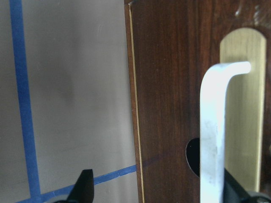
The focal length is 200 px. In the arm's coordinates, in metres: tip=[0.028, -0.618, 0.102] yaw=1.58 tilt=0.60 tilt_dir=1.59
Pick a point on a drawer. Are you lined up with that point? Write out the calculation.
Drawer: at (169, 85)
Going straight down, the gripper lands at: (100, 141)
Offset right in the picture ≈ 0.044 m
Offset up in the picture ≈ 0.070 m
Picture right, in the arm's axes = (cos(yaw), sin(yaw)) = (cos(1.58), sin(1.58)) = (-0.009, 1.000)
Picture up, in the arm's axes = (-sin(yaw), cos(yaw)) = (-1.000, -0.009)
Move = offset right × picture right + offset up × picture up = 0.044 × (-0.009, 1.000) + 0.070 × (-1.000, -0.009) = (-0.070, 0.043) m
New position = tip + move = (0.028, -0.618) + (-0.070, 0.043) = (-0.042, -0.575) m
Length of the move = √((-0.070)² + 0.043²) = 0.082 m
Lined up (within 0.02 m)? 0.082 ≥ 0.02, so no
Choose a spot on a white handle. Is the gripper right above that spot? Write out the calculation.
White handle: at (211, 127)
Going straight down, the gripper lands at: (100, 141)
Offset right in the picture ≈ 0.005 m
Offset up in the picture ≈ 0.046 m
Picture right, in the arm's axes = (cos(yaw), sin(yaw)) = (cos(1.58), sin(1.58)) = (-0.009, 1.000)
Picture up, in the arm's axes = (-sin(yaw), cos(yaw)) = (-1.000, -0.009)
Move = offset right × picture right + offset up × picture up = 0.005 × (-0.009, 1.000) + 0.046 × (-1.000, -0.009) = (-0.046, 0.005) m
New position = tip + move = (0.028, -0.618) + (-0.046, 0.005) = (-0.018, -0.613) m
Length of the move = √((-0.046)² + 0.005²) = 0.046 m
Lined up (within 0.02 m)? 0.046 ≥ 0.02, so no
